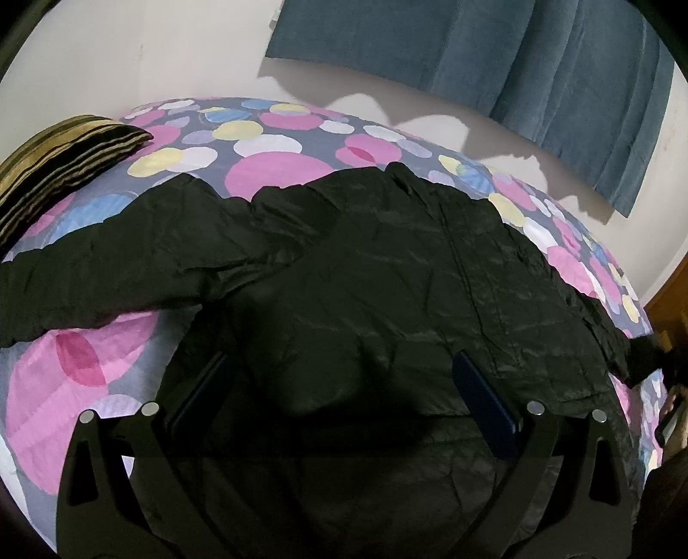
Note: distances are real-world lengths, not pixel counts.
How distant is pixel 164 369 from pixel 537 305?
41.2 centimetres

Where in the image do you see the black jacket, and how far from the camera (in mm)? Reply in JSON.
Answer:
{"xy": [387, 280], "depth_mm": 237}

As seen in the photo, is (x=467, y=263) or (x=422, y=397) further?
(x=467, y=263)

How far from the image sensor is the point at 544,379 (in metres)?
0.207

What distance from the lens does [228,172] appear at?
1.102 ft

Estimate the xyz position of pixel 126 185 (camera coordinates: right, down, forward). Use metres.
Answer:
(-0.318, -0.138, 0.275)

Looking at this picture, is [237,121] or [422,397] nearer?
[422,397]

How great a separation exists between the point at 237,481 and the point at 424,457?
4.11 inches

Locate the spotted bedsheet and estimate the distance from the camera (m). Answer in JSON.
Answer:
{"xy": [275, 168], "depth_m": 0.369}

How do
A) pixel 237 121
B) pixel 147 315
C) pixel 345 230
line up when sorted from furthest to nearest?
pixel 237 121 → pixel 345 230 → pixel 147 315

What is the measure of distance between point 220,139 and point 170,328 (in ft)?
1.277

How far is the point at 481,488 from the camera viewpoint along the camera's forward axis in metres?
0.104

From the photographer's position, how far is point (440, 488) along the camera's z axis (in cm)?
10.4

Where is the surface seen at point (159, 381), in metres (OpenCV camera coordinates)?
(-0.128, 0.070, 0.142)

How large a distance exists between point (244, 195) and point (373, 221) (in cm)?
16.6

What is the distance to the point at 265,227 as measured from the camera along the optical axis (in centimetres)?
24.1

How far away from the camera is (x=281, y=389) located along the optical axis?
0.146 m

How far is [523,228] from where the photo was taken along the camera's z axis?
466 mm

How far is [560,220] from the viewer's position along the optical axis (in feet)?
1.921
